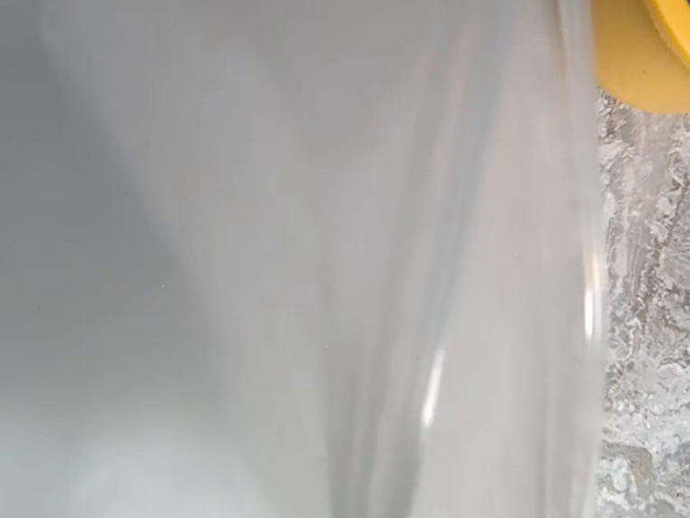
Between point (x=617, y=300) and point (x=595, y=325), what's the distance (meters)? 0.012 m
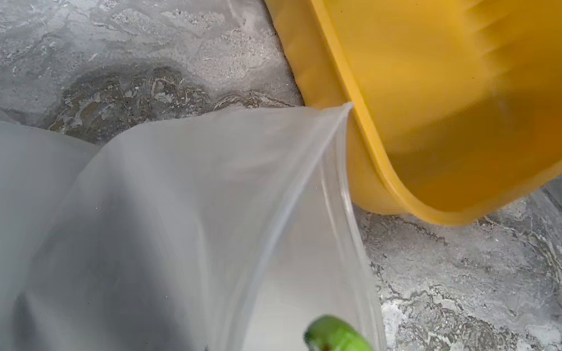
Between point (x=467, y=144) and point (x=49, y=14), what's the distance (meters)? 0.345 m
